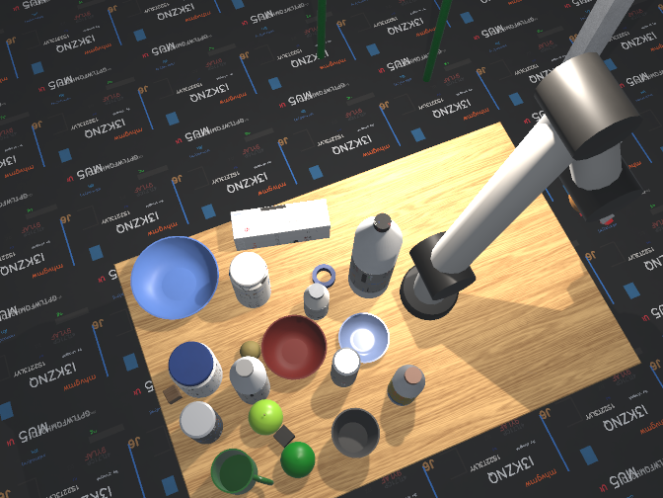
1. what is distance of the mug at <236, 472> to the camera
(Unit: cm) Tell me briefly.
Estimated at 131 centimetres.
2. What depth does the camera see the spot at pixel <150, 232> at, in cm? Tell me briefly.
About 215 centimetres from the camera.
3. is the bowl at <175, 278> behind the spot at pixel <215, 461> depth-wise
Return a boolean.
true
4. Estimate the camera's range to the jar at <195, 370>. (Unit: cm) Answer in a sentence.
It's 126 centimetres away.
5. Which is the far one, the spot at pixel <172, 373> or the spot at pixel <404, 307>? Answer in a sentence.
It's the spot at pixel <404, 307>.
